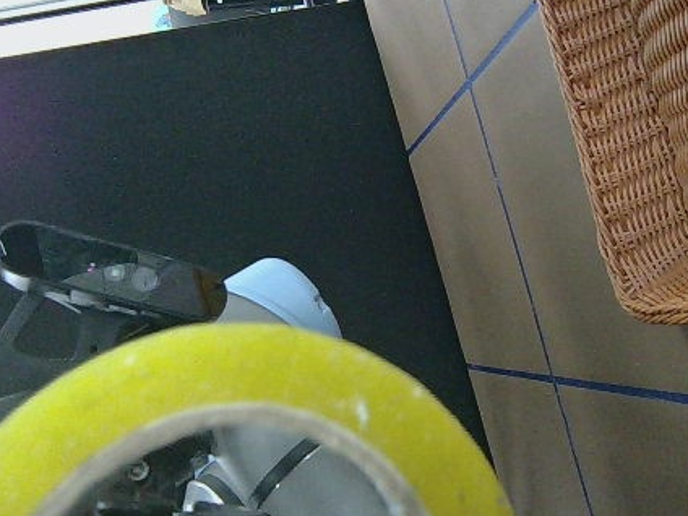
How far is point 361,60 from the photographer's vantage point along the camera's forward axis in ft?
4.60

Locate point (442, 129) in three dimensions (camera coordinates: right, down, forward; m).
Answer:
(0.150, -0.197, 1.135)

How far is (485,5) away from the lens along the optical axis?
2.800ft

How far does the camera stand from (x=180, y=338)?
0.559ft

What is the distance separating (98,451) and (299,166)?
1.23 meters

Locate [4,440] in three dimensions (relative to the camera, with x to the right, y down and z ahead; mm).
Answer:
(-71, 38, 163)

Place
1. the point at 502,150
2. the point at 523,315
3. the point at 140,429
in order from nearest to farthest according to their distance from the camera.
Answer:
the point at 140,429
the point at 502,150
the point at 523,315

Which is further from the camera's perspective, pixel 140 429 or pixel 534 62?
pixel 534 62

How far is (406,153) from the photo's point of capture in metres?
1.39

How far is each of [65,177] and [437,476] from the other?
1278mm

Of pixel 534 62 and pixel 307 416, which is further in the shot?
pixel 534 62

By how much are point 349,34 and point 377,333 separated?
0.56 metres

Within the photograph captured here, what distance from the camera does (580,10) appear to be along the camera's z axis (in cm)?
57.0

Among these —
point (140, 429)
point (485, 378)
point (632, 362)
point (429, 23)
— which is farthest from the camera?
point (485, 378)

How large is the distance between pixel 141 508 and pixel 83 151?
3.940ft

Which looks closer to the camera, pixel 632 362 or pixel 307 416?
pixel 307 416

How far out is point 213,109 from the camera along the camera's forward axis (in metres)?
1.37

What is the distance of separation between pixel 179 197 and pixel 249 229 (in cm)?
13.4

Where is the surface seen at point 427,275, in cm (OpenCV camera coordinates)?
(15.4, 3.1, 137.7)

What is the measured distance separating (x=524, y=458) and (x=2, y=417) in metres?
0.97

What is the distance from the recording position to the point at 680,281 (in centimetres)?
54.1

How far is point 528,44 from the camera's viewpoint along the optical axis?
30.36 inches

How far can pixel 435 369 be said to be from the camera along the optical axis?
136.5cm
